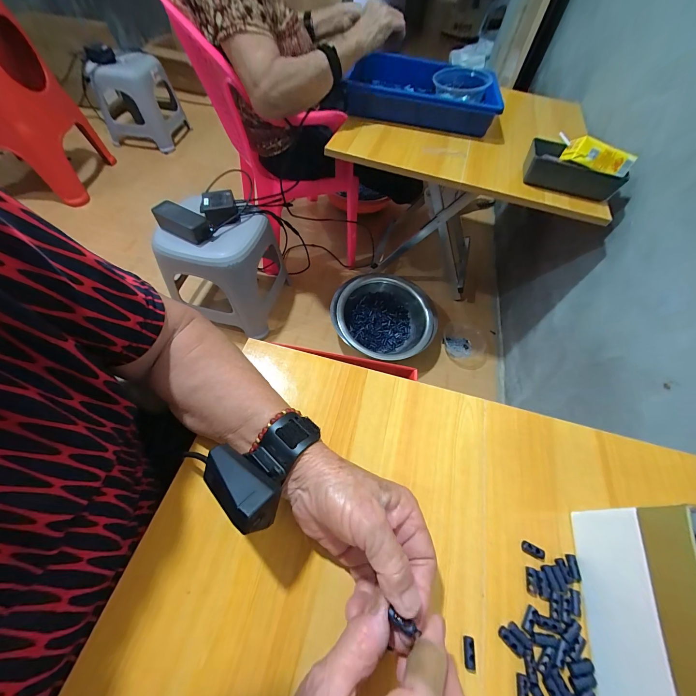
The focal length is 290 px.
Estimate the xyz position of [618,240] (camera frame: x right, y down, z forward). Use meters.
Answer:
(0.551, -0.219, 0.597)

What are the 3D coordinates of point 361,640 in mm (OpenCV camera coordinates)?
(8, 178, 178)

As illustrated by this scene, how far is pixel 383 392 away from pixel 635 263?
573 millimetres

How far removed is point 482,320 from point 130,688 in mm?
1135

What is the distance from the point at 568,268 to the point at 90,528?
97.6 cm

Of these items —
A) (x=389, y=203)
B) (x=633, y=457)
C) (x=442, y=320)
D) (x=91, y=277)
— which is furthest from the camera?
(x=389, y=203)

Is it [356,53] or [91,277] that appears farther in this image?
[356,53]

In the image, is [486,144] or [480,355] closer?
[486,144]

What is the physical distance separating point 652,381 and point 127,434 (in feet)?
2.36

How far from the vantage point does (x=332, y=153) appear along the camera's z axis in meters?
0.64

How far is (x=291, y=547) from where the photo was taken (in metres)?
0.26

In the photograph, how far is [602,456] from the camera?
32.7cm

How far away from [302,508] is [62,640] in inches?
7.12

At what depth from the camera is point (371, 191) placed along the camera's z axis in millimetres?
1256

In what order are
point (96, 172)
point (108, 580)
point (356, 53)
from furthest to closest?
point (96, 172)
point (356, 53)
point (108, 580)

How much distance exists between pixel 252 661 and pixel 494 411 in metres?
0.32

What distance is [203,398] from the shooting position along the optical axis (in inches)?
10.54

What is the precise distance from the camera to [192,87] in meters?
1.67

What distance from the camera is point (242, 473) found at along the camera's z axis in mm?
220

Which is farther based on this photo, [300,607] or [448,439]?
[448,439]

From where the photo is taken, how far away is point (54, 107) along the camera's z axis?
1185 mm

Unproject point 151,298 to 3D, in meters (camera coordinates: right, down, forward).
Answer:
(-0.174, -0.043, 0.259)

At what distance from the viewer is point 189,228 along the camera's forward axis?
71.6 cm
